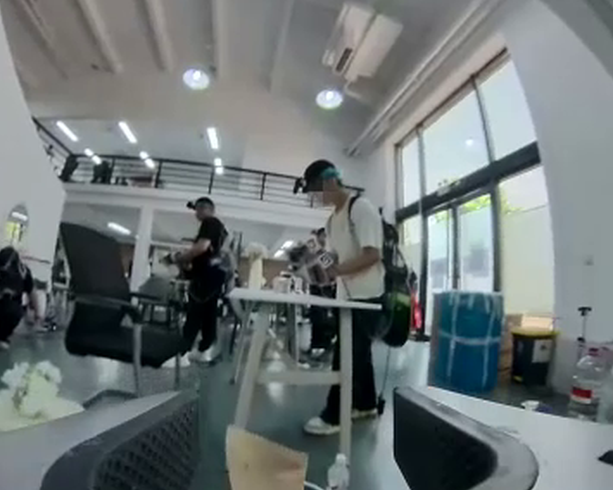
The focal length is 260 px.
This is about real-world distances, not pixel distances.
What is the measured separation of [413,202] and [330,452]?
4.563 meters

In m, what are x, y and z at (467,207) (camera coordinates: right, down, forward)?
(2.386, -0.576, 3.581)

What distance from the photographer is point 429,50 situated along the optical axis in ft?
11.319

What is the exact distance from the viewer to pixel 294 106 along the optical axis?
19.854 ft

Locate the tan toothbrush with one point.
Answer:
(266,483)

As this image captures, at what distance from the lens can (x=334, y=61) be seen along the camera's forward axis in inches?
157.50

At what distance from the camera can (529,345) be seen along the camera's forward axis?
189.9 centimetres

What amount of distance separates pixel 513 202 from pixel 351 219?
9.103 ft

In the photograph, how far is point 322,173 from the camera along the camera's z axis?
143.5cm

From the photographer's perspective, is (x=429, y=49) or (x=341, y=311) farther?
(x=429, y=49)

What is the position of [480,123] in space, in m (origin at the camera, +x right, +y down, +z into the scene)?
(2.557, -1.815, 3.317)

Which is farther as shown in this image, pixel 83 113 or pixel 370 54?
pixel 83 113

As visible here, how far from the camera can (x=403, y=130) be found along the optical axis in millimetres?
4944

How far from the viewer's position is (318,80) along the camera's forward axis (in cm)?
549.6

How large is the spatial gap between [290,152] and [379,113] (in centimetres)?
214.3

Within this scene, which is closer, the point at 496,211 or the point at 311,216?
the point at 496,211

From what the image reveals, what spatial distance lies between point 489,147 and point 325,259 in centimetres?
332.0

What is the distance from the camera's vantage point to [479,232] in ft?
10.880
